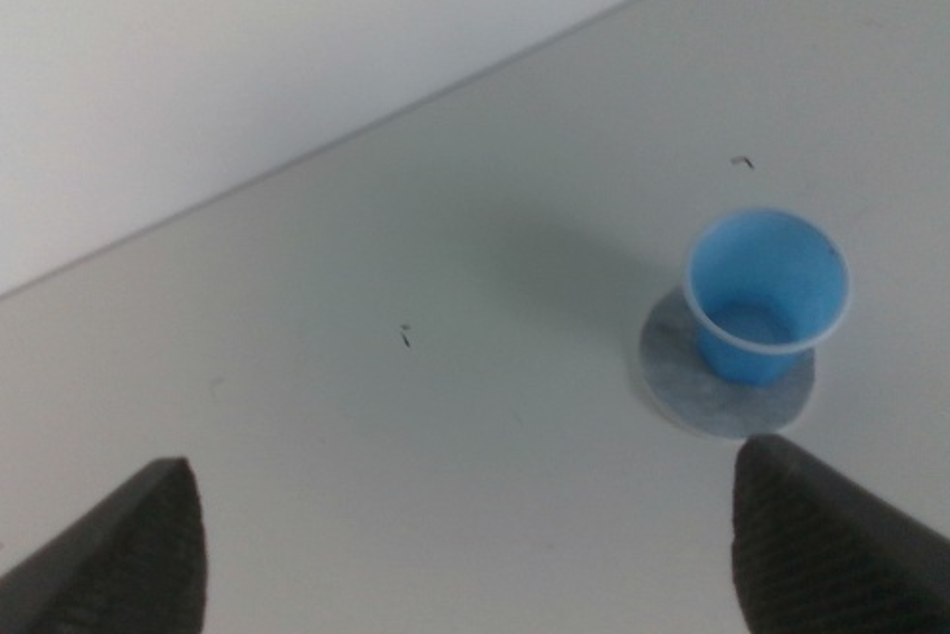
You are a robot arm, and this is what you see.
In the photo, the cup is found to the right of the gripper.
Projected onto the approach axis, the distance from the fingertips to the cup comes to 32.7 centimeters.
